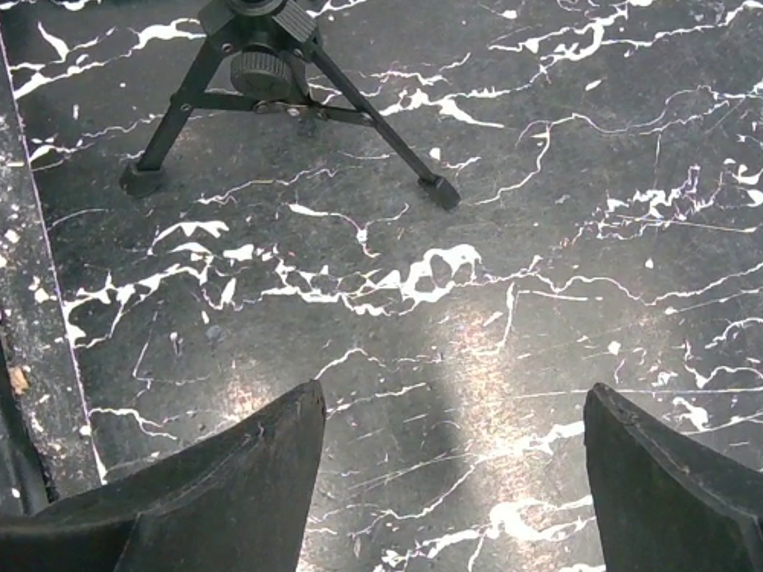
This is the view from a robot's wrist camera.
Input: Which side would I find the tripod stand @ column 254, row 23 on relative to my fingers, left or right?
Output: left
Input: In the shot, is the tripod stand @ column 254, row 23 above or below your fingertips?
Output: above
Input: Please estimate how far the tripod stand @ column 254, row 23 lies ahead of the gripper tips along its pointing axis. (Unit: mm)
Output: 135
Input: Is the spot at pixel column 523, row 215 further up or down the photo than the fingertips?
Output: up
